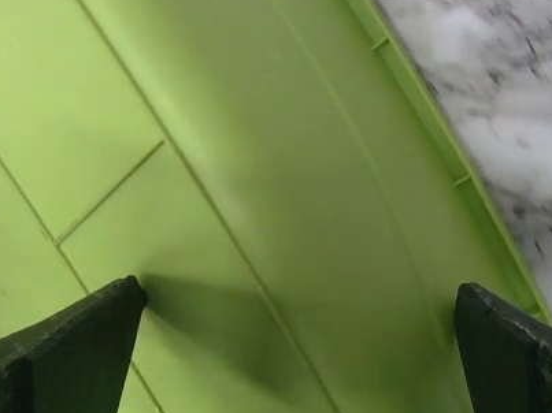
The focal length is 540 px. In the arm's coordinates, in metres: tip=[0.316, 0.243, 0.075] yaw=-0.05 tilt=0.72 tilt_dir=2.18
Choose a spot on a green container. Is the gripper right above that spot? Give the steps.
Green container: pixel (156, 86)
Going straight down, the gripper lands at: (299, 297)
Error right in the picture ~ -0.021 m
Error up in the picture ~ 0.058 m
Picture right, in the arm's axes = (cos(yaw), sin(yaw)) = (cos(-0.05), sin(-0.05)) = (0.999, -0.050)
Picture up, in the arm's axes = (-sin(yaw), cos(yaw)) = (0.050, 0.999)
Move = error right * picture right + error up * picture up = -0.021 * (0.999, -0.050) + 0.058 * (0.050, 0.999) = (-0.018, 0.059) m
Target = tip + move = (0.316, 0.243) + (-0.018, 0.059) = (0.298, 0.302) m
Length of the move = sqrt((-0.018)**2 + 0.059**2) = 0.062 m
Lined up (within 0.02 m)? 0.062 >= 0.02, so no
